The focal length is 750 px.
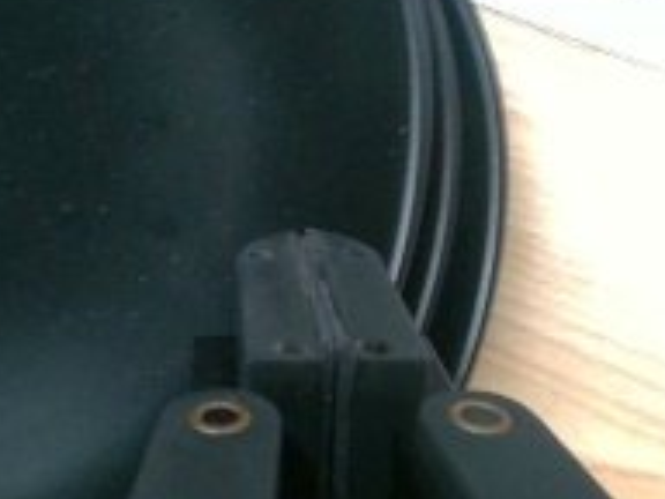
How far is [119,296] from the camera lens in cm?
16.5

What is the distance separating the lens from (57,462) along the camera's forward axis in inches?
6.05

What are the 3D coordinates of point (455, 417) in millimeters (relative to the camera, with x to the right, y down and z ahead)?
(11, 16, 73)

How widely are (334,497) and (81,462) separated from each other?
8.9cm

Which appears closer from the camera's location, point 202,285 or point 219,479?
point 219,479

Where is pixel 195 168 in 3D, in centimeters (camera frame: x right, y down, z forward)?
(-3.1, -1.8, 16.8)

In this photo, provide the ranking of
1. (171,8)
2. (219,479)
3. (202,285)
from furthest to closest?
1. (171,8)
2. (202,285)
3. (219,479)

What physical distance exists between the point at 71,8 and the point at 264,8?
6.0cm

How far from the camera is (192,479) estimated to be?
6.2cm

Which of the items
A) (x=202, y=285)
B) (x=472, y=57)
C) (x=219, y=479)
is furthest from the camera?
(x=202, y=285)

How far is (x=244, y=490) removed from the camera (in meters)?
0.061

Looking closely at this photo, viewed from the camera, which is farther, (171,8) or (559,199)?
(171,8)

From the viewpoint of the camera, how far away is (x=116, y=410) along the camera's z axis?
15.3 cm

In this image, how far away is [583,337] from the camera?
0.487ft

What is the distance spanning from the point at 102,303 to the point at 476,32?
97mm

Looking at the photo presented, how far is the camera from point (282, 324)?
0.269 ft

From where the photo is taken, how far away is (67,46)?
0.621ft

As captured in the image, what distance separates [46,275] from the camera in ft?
0.571

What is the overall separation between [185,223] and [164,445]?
10.4 cm

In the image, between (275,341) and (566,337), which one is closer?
(275,341)

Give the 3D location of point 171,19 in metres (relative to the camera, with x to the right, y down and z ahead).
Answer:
(-0.039, -0.056, 0.179)

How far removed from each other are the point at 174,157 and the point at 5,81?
0.199 ft

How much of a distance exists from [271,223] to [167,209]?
3.1 cm
